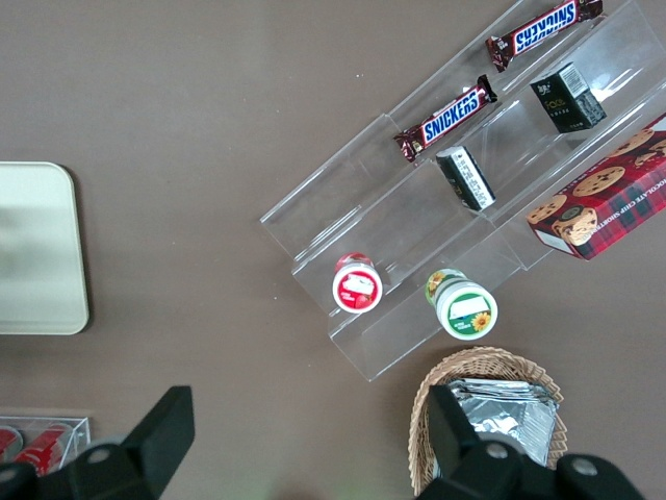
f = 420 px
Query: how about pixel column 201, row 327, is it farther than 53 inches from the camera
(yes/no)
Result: no
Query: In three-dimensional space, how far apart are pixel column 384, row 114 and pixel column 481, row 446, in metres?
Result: ~0.52 metres
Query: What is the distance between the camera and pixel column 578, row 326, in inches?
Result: Roughly 25 inches from the viewpoint.
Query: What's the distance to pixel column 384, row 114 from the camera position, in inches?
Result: That's 22 inches.
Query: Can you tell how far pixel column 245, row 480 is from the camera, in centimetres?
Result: It's about 67 centimetres away.
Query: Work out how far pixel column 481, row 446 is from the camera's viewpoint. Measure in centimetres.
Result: The depth is 10 centimetres.
